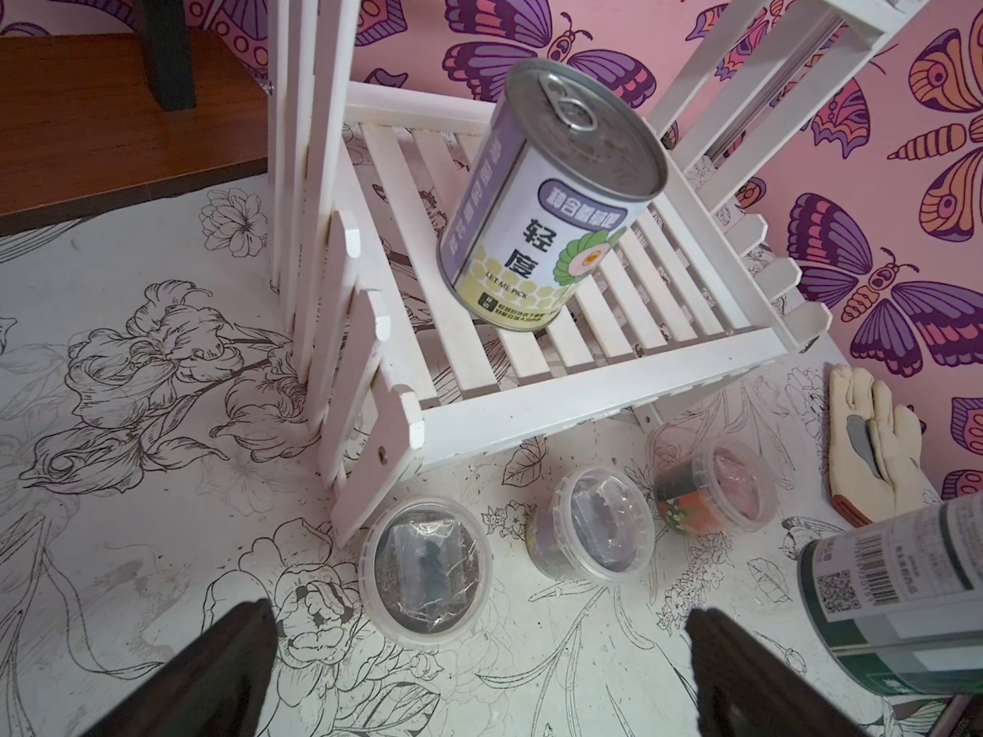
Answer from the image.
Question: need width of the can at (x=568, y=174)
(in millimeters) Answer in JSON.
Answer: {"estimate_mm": 64}

